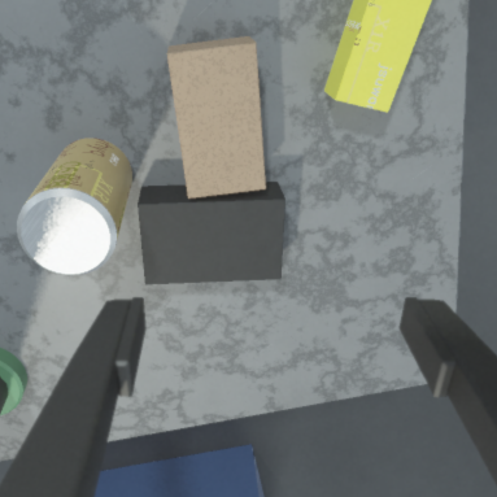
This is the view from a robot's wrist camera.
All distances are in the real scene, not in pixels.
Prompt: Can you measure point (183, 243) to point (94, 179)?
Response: 11.1 cm

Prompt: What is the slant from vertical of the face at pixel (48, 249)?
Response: 90 deg

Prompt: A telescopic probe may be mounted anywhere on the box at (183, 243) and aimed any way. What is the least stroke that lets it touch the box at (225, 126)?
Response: 0.5 cm

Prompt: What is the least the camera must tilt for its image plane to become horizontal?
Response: 30 deg

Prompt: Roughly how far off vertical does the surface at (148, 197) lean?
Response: 1 deg

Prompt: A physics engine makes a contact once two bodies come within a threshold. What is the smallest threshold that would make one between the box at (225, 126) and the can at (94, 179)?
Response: 4.7 cm

